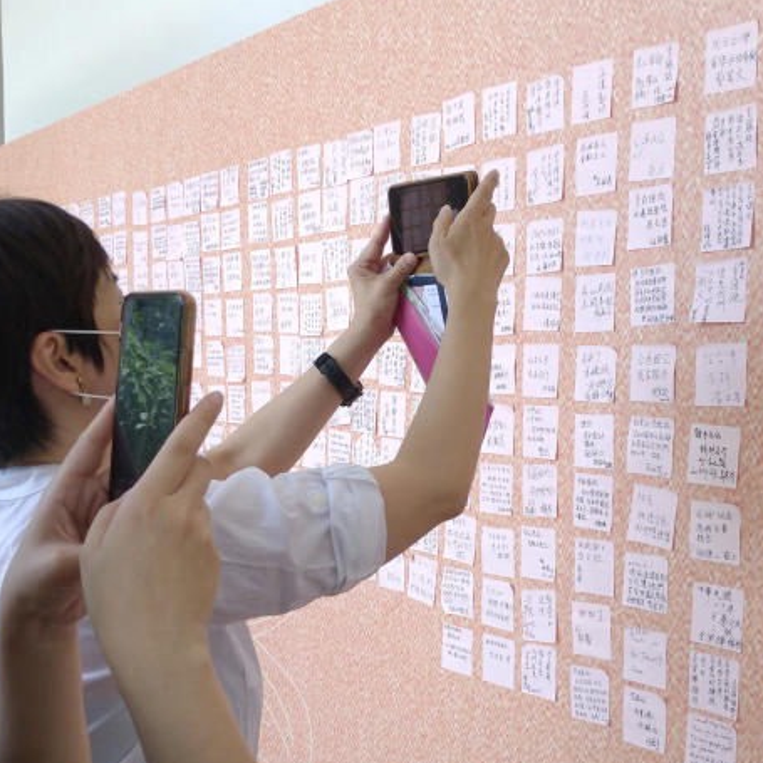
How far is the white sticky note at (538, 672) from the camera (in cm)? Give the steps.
Endpoints: (540, 645), (538, 698)
True size ≈ 6.4 cm
Size in the image = sqrt((540 - 538)^2 + (698 - 645)^2) = 53 px
Focal length ≈ 1000 px
Distance = focal length * true size / size in the image = 1000 * 6.4 / 53 = 120.8 cm
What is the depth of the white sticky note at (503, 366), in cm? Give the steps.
Endpoints: (504, 344), (503, 395)
True size ≈ 6.4 cm
Size in the image = sqrt((504 - 503)^2 + (395 - 344)^2) = 51 px
Distance = focal length * true size / size in the image = 1000 * 6.4 / 51 = 125.5 cm
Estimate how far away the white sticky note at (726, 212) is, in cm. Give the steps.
Endpoints: (728, 184), (727, 251)
True size ≈ 6.5 cm
Size in the image = sqrt((728 - 727)^2 + (251 - 184)^2) = 67 px
Distance = focal length * true size / size in the image = 1000 * 6.5 / 67 = 97.0 cm
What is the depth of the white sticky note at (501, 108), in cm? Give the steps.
Endpoints: (498, 85), (498, 139)
True size ≈ 6.7 cm
Size in the image = 139 - 85 = 54 px
Distance = focal length * true size / size in the image = 1000 * 6.7 / 54 = 124.1 cm
